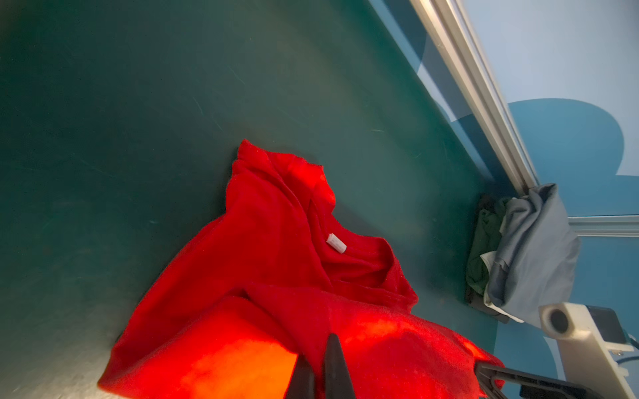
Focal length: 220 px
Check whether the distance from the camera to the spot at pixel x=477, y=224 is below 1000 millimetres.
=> yes
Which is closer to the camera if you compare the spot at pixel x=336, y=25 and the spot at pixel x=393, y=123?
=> the spot at pixel x=336, y=25
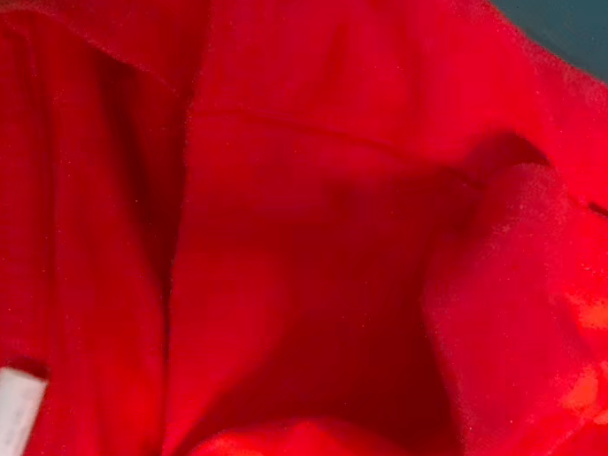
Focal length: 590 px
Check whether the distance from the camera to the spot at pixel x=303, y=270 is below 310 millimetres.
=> yes
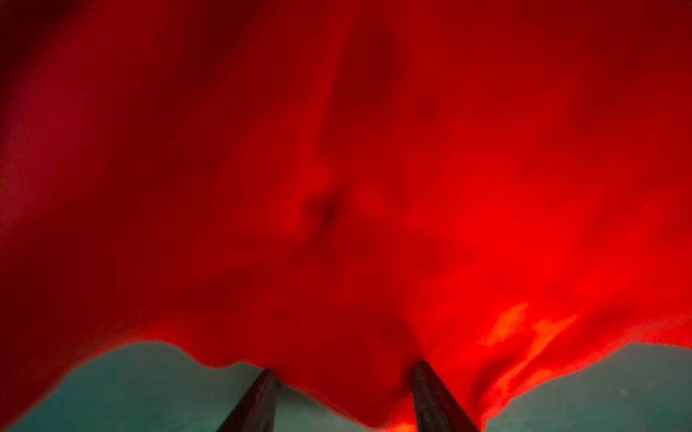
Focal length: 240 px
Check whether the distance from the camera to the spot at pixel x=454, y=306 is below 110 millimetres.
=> yes
